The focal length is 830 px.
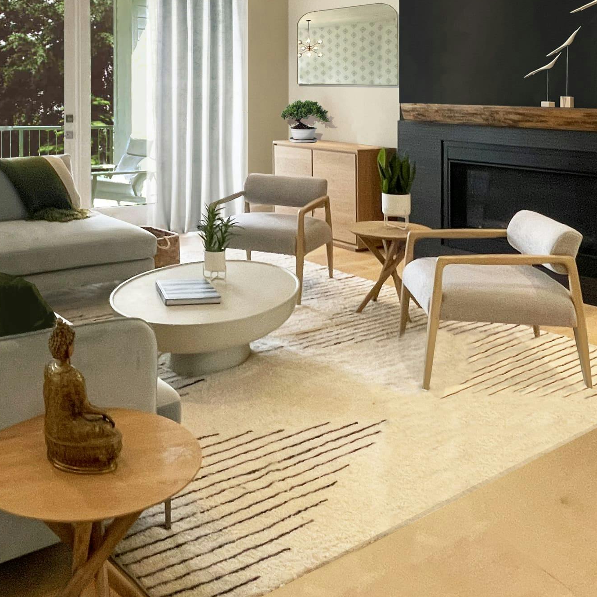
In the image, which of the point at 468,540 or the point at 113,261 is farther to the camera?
the point at 113,261

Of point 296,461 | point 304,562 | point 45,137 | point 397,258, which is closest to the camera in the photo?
point 304,562

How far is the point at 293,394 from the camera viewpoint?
131 inches

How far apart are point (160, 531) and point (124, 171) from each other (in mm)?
4595

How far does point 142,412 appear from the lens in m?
1.87

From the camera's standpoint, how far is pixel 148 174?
661cm

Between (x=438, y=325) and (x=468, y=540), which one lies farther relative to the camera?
(x=438, y=325)

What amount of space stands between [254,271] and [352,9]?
3301 mm

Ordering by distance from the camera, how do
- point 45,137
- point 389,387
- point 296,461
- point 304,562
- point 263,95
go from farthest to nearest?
point 263,95
point 45,137
point 389,387
point 296,461
point 304,562

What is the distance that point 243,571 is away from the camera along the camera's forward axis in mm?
2146

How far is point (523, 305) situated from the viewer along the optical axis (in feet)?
11.1

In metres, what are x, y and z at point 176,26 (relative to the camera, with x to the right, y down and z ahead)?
(-0.94, -2.09, 6.25)

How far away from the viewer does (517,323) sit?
3.39m

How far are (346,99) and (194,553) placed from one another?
5.05m

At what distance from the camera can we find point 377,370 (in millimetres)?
3635

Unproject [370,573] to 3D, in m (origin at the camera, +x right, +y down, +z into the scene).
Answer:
(0.18, 0.70, 2.18)

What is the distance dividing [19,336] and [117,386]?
281 millimetres

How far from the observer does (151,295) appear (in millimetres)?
3523

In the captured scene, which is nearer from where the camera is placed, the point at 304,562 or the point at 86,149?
the point at 304,562

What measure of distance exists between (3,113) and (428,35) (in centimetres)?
301

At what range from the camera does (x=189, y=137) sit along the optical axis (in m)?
6.48

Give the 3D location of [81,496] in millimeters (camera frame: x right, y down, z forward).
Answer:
(-390, 356, 1480)

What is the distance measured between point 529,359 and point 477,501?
1428mm
